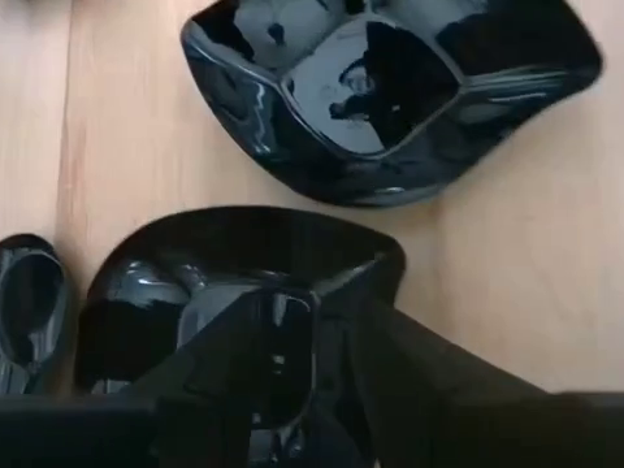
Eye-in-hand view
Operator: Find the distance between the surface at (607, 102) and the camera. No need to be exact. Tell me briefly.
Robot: That's 13 centimeters.
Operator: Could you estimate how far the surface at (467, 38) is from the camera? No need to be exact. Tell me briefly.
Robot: Looks like 11 centimeters.
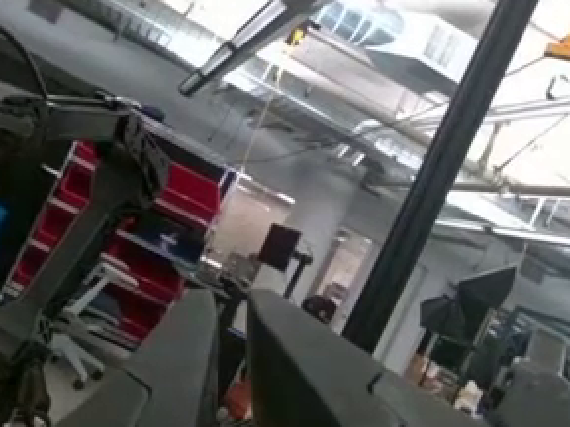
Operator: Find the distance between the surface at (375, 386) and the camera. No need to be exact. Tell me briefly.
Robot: That's 7 centimeters.
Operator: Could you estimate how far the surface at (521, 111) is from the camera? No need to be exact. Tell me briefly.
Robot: Looks like 393 centimeters.
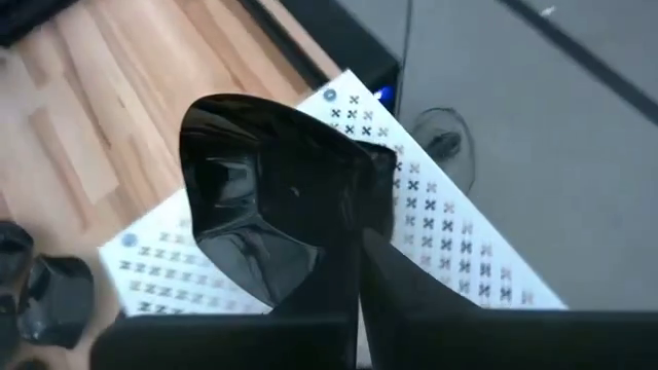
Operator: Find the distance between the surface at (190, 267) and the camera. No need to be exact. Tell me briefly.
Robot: That's 21 centimeters.
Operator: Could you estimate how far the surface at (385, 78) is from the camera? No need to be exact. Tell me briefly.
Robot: Looks like 81 centimeters.
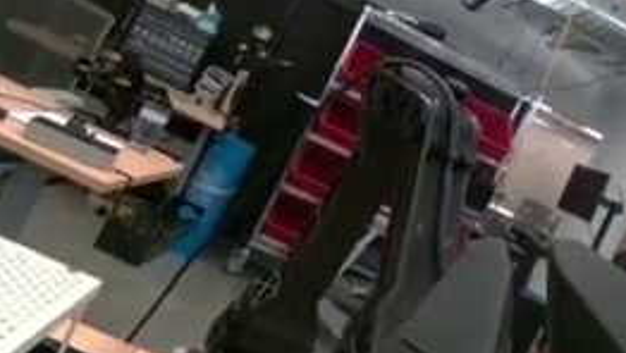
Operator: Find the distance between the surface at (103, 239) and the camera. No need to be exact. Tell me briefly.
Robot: That's 312 centimeters.
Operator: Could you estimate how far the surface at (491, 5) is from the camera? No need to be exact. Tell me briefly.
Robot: Looks like 442 centimeters.
